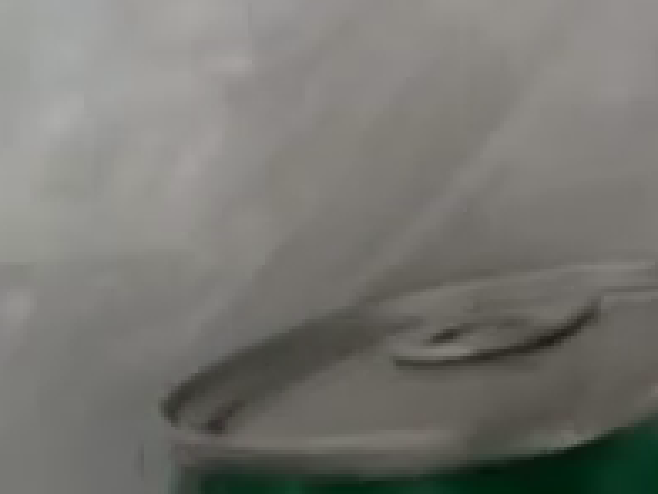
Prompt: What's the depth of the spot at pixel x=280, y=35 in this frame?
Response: 11.5cm

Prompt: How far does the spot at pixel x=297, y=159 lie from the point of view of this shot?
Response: 11.6cm

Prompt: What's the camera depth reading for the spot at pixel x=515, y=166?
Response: 11.6cm

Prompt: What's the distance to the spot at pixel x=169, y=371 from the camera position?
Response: 11.9cm

